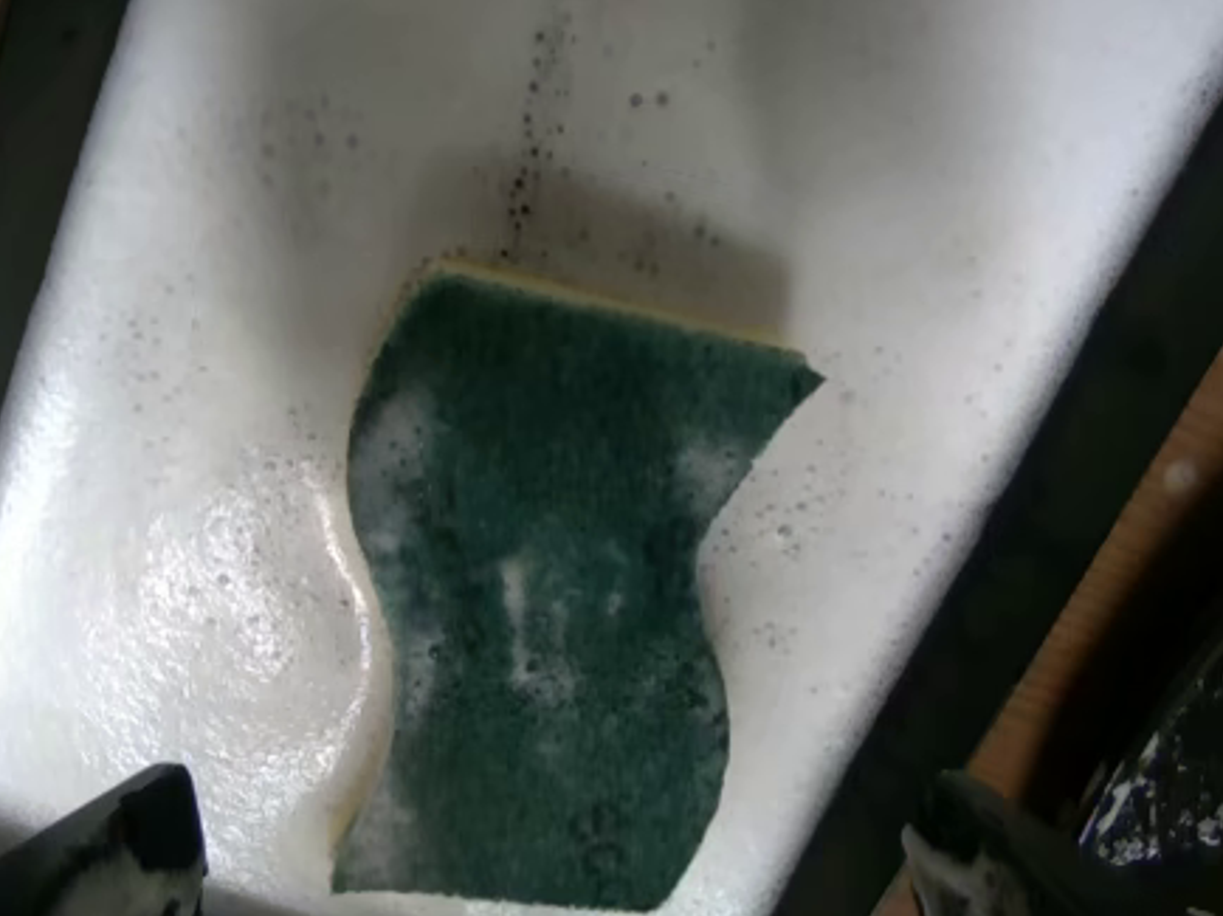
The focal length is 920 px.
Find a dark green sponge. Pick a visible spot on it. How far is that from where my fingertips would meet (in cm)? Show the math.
Where the fingertips would meet: pixel (548, 819), depth ≈ 9.5 cm
Dark green sponge: pixel (553, 635), depth ≈ 16.3 cm
Forward = object depth - fingertip depth = 16.3 - 9.5 = 6.8 cm
Right of the fingertips ≈ 0.0 cm
Down from the fingertips ≈ -0.9 cm
Distance = sqrt(forward^2 + right^2 + down^2) = sqrt(6.8^2 + 0.0^2 + (-0.9)^2) = 6.9 cm
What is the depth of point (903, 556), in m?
0.190
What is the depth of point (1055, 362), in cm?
18.2
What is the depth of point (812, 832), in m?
0.204
